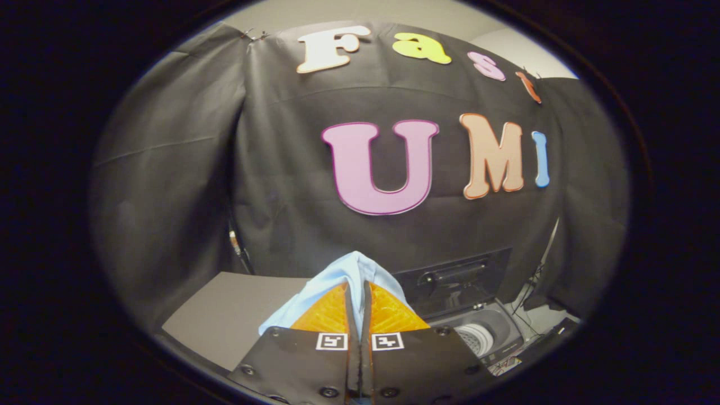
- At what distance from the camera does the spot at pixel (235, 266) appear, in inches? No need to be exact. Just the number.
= 19
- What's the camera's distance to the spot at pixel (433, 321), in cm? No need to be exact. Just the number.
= 40
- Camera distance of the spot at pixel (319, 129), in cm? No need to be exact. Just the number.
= 47
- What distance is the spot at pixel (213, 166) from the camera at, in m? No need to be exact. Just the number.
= 0.36
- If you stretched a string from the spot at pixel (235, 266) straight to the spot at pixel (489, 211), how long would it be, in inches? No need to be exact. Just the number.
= 36
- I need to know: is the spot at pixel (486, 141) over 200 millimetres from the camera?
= yep
